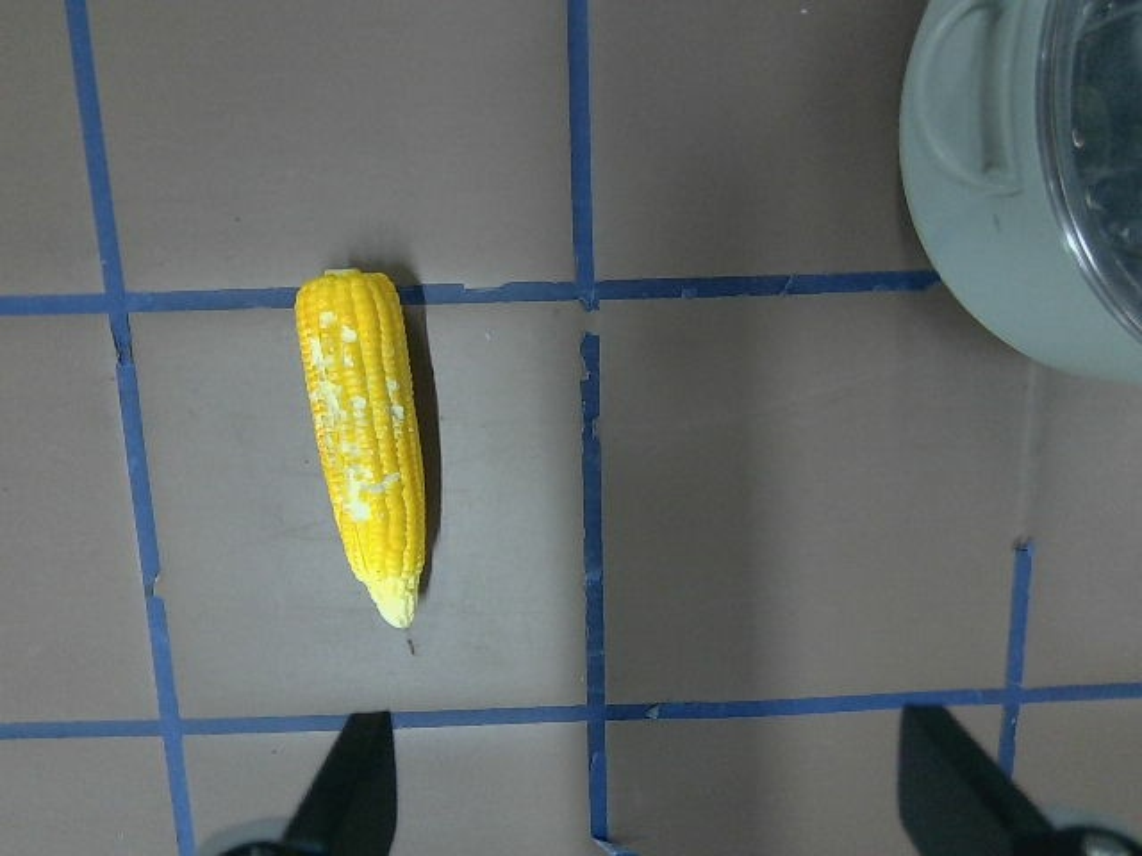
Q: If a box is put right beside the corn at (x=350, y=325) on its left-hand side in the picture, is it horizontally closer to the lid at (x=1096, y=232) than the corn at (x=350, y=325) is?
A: no
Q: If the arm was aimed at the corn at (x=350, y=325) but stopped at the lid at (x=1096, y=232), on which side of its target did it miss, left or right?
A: right
